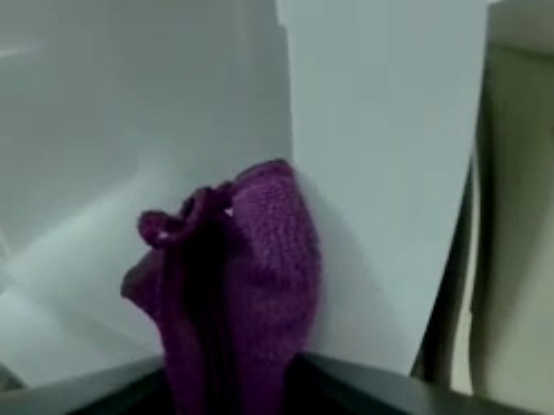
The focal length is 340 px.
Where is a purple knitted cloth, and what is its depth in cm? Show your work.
Pixel: (228, 277)
Edges: (163, 348), (317, 295)
Span in the image = √((317 - 163)² + (348 - 295)²) = 163 px
Real span ≈ 4.2 cm
Depth = focal length × real span / span in the image = 340 × 4.2 / 163 = 8.8 cm
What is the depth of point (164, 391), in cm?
7.6
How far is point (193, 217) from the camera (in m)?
0.084
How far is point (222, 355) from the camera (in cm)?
8.0
